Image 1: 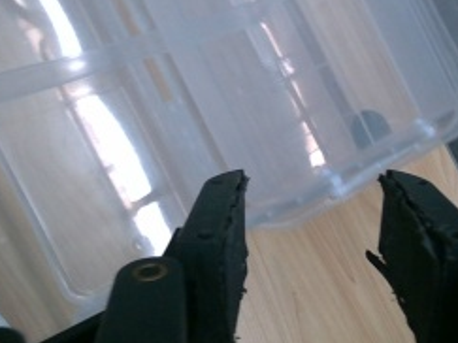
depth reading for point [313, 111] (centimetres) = 37
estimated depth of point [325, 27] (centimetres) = 40
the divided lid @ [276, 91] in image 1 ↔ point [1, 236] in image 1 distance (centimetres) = 24
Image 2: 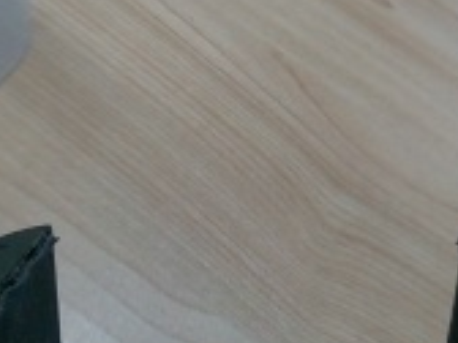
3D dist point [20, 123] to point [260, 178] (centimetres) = 8
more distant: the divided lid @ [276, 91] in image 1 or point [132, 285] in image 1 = divided lid @ [276, 91] in image 1
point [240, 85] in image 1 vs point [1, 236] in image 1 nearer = point [1, 236] in image 1
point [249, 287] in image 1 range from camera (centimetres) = 34
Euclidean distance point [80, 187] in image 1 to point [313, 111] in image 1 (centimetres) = 21
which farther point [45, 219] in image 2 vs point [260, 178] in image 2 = point [260, 178] in image 2
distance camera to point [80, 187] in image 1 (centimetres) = 31
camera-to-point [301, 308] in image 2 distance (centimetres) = 18
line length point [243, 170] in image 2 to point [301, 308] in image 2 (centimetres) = 5
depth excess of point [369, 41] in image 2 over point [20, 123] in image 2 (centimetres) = 6
